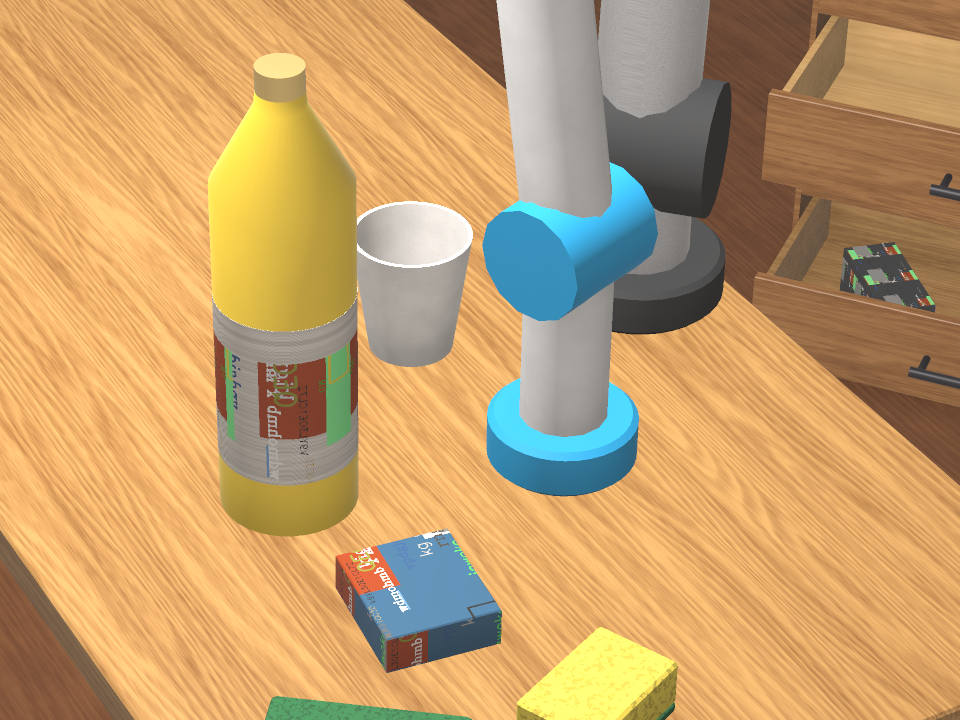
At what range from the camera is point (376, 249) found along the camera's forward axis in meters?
2.033

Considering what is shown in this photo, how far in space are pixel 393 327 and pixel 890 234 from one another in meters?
1.432

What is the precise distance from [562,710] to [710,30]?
2187 mm

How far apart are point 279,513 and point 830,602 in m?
0.344

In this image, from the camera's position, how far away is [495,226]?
1831 millimetres

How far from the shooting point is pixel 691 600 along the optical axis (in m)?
1.827

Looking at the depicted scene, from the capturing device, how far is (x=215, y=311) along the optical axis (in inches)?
71.20

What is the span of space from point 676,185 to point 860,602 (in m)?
0.329

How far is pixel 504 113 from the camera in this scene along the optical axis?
7.560 ft

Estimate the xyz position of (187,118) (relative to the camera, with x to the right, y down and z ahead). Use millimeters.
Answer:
(-223, -184, 2289)

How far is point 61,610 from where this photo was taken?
1.809 metres

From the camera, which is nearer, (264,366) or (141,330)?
(264,366)

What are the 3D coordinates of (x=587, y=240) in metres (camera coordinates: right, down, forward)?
(0.065, -0.072, 1.811)

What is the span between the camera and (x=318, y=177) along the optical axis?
1743 millimetres

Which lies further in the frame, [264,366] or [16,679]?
[16,679]

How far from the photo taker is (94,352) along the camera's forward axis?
203.2cm

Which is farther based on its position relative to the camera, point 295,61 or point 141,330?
point 141,330

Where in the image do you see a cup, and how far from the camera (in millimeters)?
[411, 279], 1971 millimeters
